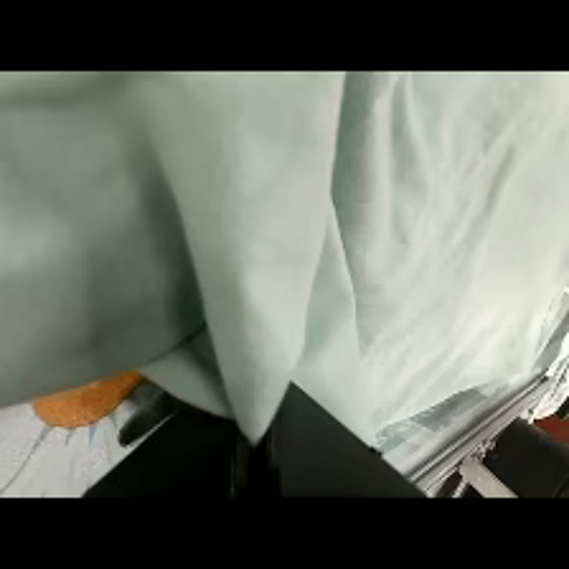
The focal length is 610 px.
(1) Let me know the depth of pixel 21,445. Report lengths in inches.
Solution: Around 6.1 in.
